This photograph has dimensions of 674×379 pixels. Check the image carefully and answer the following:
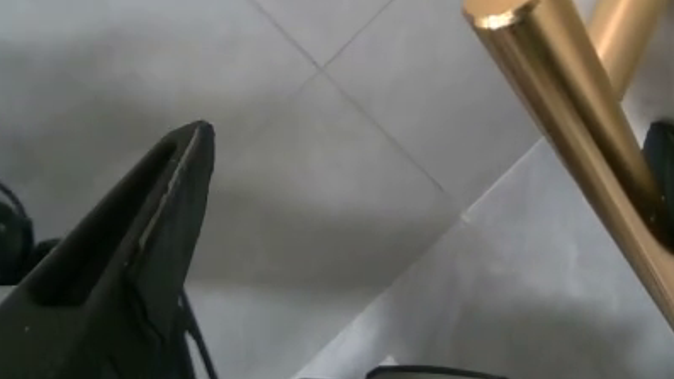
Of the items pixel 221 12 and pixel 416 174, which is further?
pixel 416 174

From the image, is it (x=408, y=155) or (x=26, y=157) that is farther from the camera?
(x=408, y=155)

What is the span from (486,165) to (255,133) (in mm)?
370

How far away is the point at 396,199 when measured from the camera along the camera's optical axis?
2.714 feet

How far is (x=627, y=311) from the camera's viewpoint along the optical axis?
2.266ft

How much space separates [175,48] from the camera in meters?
0.580

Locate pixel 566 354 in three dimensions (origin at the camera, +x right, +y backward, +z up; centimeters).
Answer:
(30.0, -71.5, -21.6)

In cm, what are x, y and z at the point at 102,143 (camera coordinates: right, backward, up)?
(-25.0, -62.3, 5.0)

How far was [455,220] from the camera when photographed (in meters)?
0.897

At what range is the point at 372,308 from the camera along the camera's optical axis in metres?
0.949

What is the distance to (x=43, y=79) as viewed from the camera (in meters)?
0.560

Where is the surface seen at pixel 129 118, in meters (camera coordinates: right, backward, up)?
(-0.219, -0.614, 0.077)

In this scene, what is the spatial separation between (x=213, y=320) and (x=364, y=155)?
0.336 metres

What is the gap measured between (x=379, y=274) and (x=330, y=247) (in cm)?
12.0

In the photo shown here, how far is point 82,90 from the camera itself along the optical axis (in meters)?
0.579

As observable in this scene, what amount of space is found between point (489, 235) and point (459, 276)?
0.080 meters

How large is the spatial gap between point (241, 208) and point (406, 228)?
0.881 ft

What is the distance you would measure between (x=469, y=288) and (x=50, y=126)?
0.597 metres

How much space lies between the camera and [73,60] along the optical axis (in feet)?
1.832

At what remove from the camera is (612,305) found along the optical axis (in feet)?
2.312
